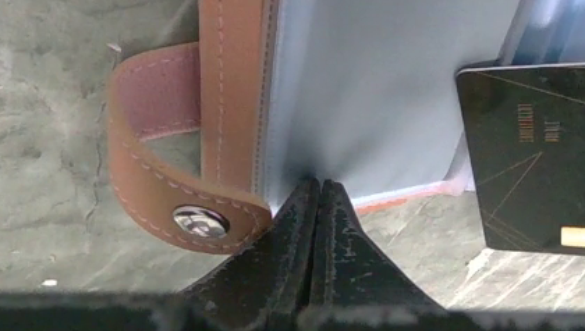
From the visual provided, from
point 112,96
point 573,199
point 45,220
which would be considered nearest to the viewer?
point 112,96

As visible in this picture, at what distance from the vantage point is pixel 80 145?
0.124m

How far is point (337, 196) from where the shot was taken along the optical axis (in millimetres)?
128

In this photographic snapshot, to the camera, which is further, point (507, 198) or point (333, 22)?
point (507, 198)

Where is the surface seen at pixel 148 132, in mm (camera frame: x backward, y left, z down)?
(-123, 28, -7)

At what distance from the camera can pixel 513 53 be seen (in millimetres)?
137

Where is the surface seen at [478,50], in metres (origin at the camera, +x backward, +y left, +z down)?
(-0.133, -0.043, -0.026)

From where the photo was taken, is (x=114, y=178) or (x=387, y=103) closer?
(x=114, y=178)

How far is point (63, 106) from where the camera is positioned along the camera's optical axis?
0.116 m

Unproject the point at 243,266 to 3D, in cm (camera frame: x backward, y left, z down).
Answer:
(-9.3, 0.7, 1.5)

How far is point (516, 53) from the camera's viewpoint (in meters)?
0.138

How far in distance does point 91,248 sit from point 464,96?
0.096 meters

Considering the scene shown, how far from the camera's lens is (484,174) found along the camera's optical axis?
16.4 cm

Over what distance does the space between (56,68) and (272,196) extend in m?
0.057

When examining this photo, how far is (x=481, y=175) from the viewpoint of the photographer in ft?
0.539

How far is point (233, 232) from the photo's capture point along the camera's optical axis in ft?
0.355

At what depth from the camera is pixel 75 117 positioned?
119 millimetres

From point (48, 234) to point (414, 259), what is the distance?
4.64 inches

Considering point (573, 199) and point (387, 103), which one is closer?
point (387, 103)

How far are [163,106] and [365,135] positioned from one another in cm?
4.8

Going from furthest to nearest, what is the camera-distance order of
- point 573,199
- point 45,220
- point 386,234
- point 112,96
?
1. point 386,234
2. point 573,199
3. point 45,220
4. point 112,96

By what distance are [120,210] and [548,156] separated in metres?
0.107
